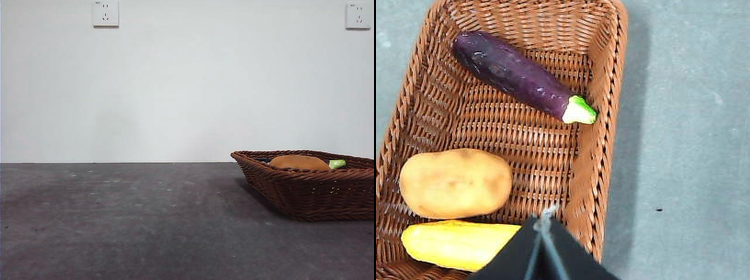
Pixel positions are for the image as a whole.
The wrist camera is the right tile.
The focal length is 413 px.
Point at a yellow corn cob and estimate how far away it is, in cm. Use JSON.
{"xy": [458, 244], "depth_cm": 32.1}
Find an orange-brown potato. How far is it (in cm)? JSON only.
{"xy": [456, 183], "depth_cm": 32.1}
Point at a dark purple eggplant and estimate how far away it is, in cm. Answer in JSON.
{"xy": [517, 74], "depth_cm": 37.4}
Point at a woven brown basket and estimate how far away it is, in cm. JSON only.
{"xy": [599, 63], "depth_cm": 38.0}
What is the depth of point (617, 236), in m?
0.357
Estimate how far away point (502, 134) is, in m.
0.399
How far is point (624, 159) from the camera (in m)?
0.384
